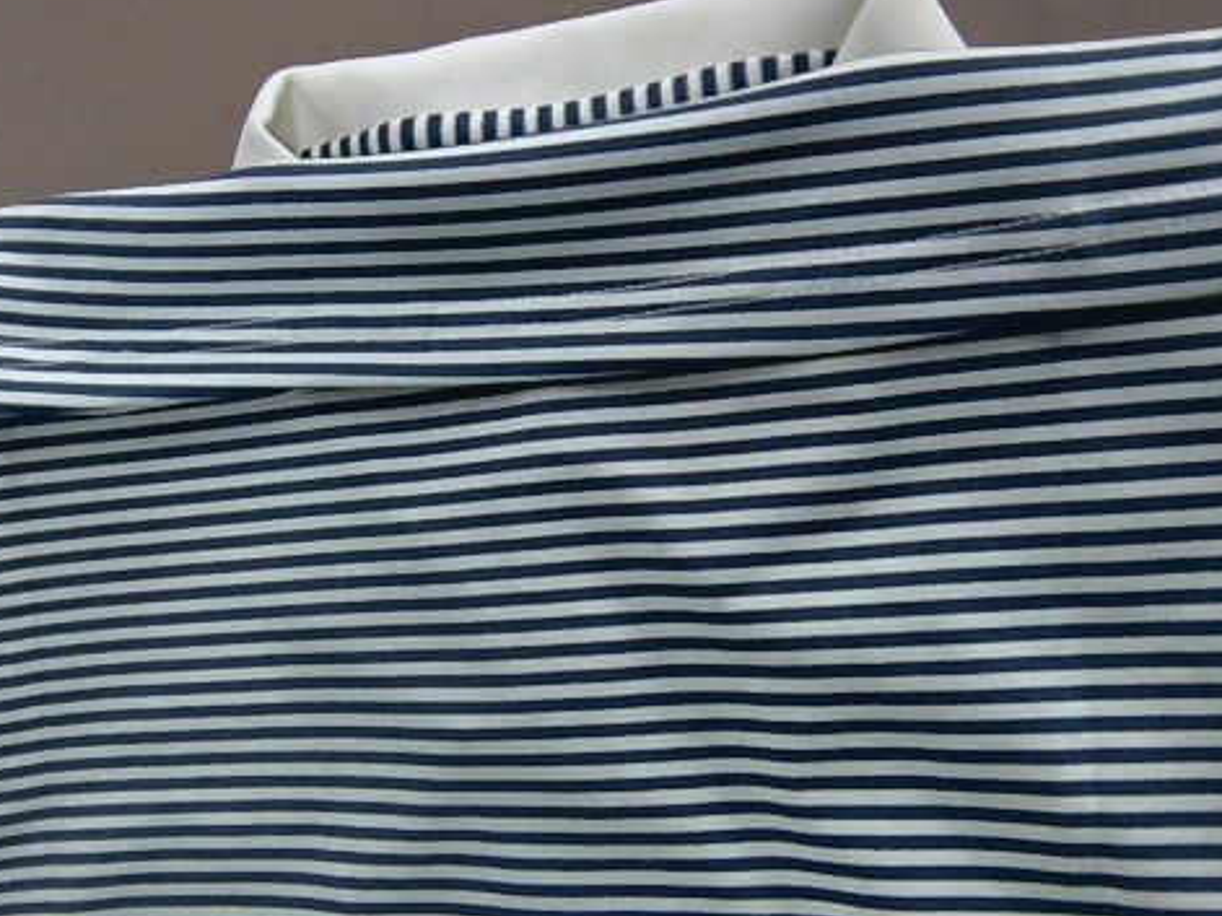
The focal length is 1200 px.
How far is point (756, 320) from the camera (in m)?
0.258
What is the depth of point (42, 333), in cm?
30.3
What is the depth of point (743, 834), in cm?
26.4
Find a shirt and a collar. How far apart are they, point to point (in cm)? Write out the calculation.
Shirt: pixel (629, 655), depth ≈ 27.0 cm
Collar: pixel (574, 60), depth ≈ 28.0 cm
Difference in the image plane ≈ 13.8 cm
Depth difference = 28.0 - 27.0 = 1.0 cm
Total distance = √(difference in the image plane² + depth difference²) = √(13.8² + 1.0²) = 13.8 cm
